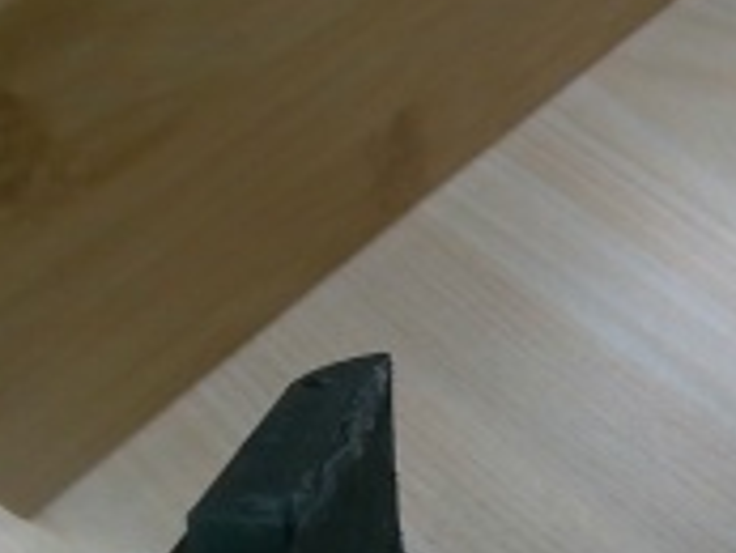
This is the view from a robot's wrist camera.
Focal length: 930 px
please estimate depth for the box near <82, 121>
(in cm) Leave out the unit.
12.3
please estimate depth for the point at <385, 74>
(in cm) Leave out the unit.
15.3
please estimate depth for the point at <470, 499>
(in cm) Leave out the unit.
14.2
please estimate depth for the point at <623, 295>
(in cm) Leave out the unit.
15.9
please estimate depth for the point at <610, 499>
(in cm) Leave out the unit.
13.7
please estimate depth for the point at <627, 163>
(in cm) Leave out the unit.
17.7
